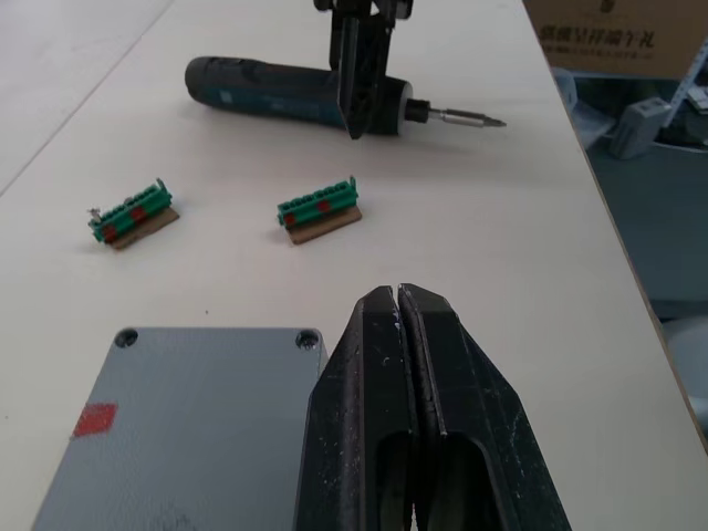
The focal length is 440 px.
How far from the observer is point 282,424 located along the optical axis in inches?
4.86

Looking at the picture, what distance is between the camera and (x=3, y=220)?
0.27 m

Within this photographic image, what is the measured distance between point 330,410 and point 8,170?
1.146 feet

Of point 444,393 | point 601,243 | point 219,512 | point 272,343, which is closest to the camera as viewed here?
point 444,393

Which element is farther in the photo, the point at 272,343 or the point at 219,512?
the point at 272,343

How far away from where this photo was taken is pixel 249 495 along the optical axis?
0.11 meters

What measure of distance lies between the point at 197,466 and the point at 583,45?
50.56 inches

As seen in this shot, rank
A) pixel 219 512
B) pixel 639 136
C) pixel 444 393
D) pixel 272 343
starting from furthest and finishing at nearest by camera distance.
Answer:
1. pixel 639 136
2. pixel 272 343
3. pixel 219 512
4. pixel 444 393

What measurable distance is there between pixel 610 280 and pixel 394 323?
194 millimetres

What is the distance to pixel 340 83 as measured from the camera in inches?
10.24

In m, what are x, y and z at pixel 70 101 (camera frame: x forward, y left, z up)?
(0.361, 0.239, 0.138)

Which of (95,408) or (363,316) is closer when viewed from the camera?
(363,316)

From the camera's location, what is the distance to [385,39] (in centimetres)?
25.2

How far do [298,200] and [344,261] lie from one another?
0.143ft

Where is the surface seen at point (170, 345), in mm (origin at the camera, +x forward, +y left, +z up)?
(142, 60, -27)

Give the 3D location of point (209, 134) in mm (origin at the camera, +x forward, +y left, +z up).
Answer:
(316, 105, 95)

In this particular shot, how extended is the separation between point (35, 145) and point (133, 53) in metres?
0.16

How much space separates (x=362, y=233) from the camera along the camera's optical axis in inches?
9.76

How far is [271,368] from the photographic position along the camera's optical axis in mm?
135

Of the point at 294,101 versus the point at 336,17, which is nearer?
the point at 336,17

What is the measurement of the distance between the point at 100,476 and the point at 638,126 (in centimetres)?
142.6

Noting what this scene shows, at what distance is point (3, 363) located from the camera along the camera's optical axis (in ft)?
0.67

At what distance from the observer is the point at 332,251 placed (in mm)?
241
